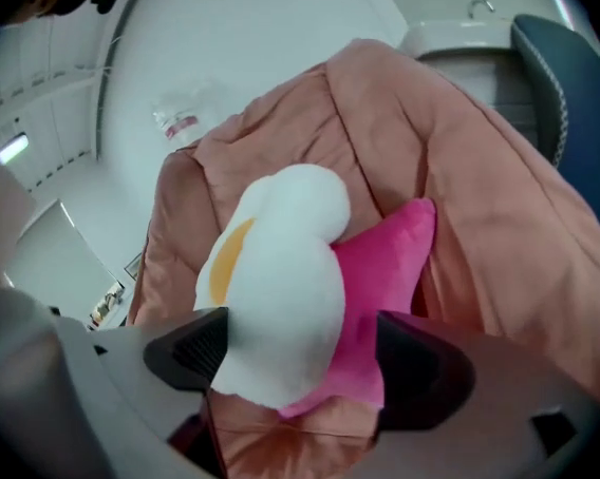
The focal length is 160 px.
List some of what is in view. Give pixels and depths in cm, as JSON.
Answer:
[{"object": "pink pillow", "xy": [383, 269], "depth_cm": 13.7}]

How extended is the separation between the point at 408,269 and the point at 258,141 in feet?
1.097

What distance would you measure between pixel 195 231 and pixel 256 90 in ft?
2.442

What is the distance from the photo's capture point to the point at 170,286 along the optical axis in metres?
0.256

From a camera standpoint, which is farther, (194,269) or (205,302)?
(194,269)

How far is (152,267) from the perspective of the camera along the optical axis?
0.260m

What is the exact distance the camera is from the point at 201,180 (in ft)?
1.155

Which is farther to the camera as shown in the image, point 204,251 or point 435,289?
point 204,251

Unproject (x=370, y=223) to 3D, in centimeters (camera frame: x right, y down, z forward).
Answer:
(11.6, -2.6, 25.0)

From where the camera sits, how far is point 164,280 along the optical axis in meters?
0.258

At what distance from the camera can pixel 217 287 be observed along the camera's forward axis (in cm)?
20.5

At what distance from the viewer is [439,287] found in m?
0.131

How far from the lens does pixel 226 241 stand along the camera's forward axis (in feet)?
0.756

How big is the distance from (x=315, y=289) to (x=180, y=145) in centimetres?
102.3

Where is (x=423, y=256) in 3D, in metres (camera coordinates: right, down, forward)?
(0.129, 0.019, 0.144)

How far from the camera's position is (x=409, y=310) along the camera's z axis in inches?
5.64

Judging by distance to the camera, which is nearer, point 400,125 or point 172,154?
point 400,125

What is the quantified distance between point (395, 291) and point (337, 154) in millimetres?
249
